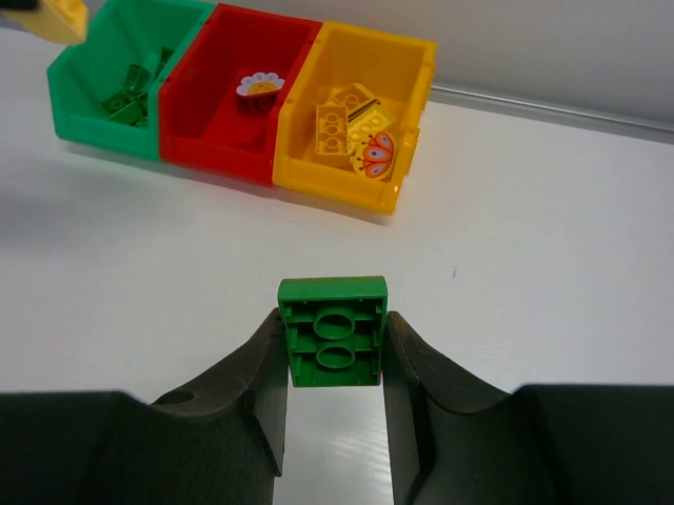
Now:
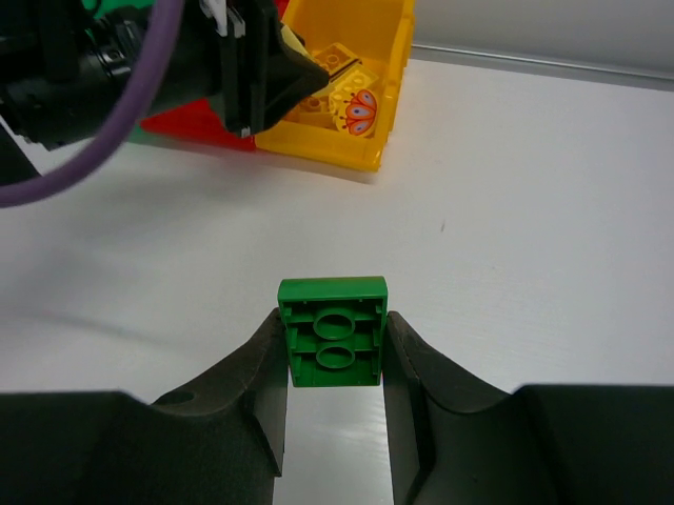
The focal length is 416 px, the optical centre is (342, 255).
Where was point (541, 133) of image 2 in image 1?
[556, 182]
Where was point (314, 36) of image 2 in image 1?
[334, 75]
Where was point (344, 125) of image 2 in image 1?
[361, 167]
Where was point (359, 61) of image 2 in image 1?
[377, 102]
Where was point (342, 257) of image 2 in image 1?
hidden
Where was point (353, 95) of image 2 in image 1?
[371, 136]
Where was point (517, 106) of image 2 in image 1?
[533, 154]
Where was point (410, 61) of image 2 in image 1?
[428, 104]
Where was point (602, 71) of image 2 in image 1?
[618, 122]
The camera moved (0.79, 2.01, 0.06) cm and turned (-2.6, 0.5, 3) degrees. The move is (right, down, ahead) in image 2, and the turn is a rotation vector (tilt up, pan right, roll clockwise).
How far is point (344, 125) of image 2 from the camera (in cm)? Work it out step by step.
Match in image 1: (361, 167)
Lens distortion: small
Without the rotation = (361, 167) rotated by (2.6, -0.5, -3) degrees = (352, 146)
Shift in y = 146 − 125 = 21 px
Pixels from centre = 146 − 255 = -109 px
Depth = (focal length × move down − pixels from centre × move ahead) ÷ shift = (416 × 2.01 − (-109) × 0.06) ÷ 21 = (836.16 − (-6.54)) ÷ 21 = 842.7 ÷ 21 = 40.1 cm
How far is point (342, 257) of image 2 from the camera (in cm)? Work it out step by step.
Match in image 1: hidden, so can't triangulate
Depth ≈ 37.4 cm
